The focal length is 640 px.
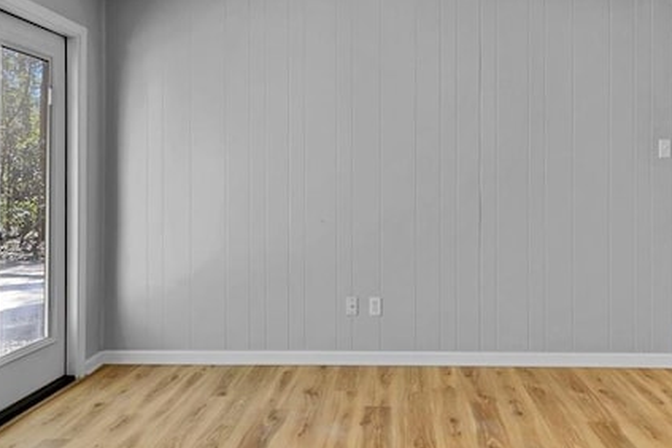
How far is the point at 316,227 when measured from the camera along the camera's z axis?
4386 millimetres

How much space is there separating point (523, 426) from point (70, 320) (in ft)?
9.27

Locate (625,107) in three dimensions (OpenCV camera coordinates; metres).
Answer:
(1.93, -0.78, 4.12)

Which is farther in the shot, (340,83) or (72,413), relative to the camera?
(340,83)

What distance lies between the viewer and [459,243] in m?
4.30

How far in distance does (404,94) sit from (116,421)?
258 cm

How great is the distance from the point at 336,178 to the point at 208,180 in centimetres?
86

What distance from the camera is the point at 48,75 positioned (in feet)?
13.0

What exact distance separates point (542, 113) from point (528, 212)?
0.67 metres

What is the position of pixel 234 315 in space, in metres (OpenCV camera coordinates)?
(-0.68, 0.61, 4.49)

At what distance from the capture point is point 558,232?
13.9 ft

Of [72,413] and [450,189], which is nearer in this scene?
[72,413]

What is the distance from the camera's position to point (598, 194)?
4.18 meters

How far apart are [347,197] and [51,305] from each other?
1932mm

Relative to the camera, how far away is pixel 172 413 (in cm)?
358

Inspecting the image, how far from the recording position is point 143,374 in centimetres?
433

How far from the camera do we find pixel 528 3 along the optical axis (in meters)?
4.15

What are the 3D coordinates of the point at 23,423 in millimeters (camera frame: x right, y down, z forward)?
(-1594, 1013, 3513)

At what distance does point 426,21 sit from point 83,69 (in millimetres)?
2251

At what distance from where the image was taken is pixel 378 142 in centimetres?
430
